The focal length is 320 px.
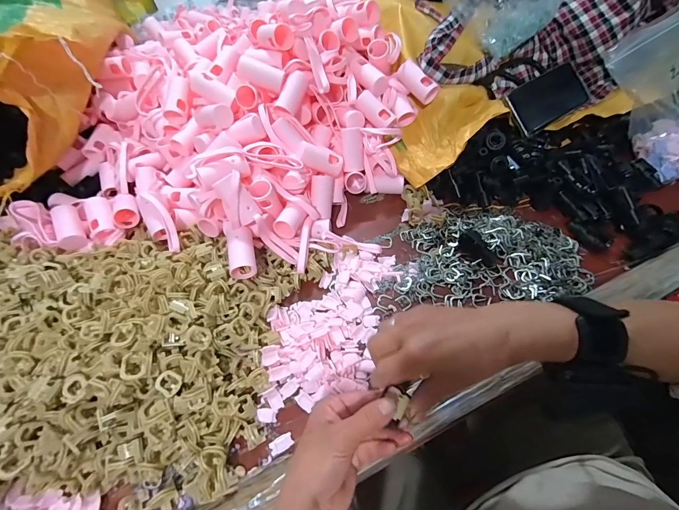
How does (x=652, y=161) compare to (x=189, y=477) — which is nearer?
(x=189, y=477)

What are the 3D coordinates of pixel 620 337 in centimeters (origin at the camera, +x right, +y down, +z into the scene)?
(20.7, 6.0, 23.1)

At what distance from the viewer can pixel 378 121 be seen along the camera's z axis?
47.2 centimetres

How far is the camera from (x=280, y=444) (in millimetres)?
346

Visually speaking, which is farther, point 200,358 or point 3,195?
point 3,195

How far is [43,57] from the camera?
16.37 inches

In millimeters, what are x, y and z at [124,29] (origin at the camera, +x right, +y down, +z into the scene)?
(-428, -452, 655)

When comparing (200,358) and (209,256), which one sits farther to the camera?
(209,256)

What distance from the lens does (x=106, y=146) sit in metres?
0.553

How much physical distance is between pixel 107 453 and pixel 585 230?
2.020 ft

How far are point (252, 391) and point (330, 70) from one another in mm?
437

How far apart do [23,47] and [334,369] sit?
0.528 metres

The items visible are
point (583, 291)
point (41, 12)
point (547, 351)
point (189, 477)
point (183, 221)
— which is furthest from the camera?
point (41, 12)

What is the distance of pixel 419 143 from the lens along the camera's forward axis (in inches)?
19.16

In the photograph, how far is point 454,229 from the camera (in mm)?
460

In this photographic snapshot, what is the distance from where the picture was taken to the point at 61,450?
0.336m

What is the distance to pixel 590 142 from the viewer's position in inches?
19.25

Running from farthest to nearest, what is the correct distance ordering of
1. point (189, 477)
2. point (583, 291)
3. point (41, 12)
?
point (41, 12) → point (583, 291) → point (189, 477)

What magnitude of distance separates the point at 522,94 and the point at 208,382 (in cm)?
69.4

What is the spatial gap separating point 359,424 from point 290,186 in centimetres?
31.7

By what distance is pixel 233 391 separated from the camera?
1.233ft

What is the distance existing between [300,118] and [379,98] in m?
0.125

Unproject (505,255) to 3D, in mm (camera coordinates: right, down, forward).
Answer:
(226, -1, 432)
